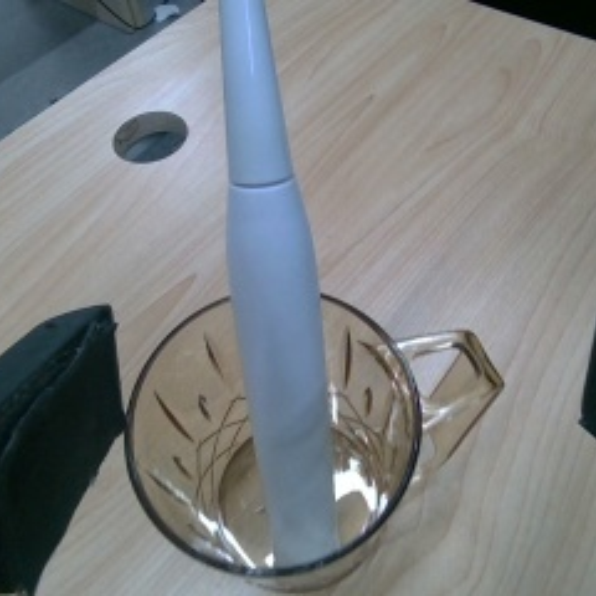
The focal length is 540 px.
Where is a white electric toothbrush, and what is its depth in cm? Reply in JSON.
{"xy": [271, 274], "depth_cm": 13.0}
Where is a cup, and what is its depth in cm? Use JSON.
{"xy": [189, 433], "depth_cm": 17.4}
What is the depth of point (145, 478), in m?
0.138
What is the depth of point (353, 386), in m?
0.193
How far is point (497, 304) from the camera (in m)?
0.267
